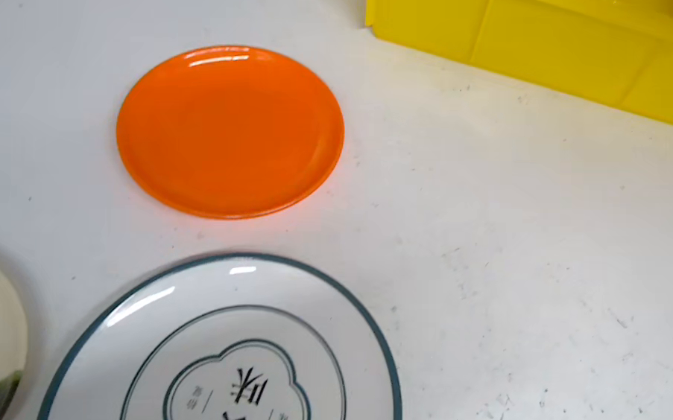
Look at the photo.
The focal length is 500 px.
Measured from the camera, pixel (229,67) is 42.0 centimeters away.
For pixel (352,1) versus pixel (579,311), closer to the camera is pixel (579,311).
In camera coordinates, pixel (520,150) has a depth of 41.2 centimeters.
Comparing pixel (145,278) with pixel (608,129), the nearer to the camera is pixel (145,278).
The 3D distance between pixel (229,67) and pixel (145,278) comes to 16.7 centimeters.
